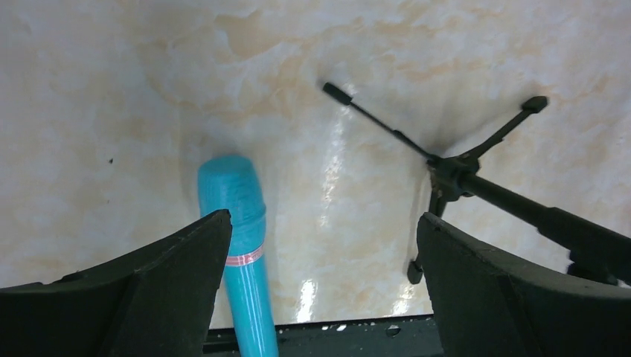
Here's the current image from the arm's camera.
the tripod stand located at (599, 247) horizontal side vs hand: right
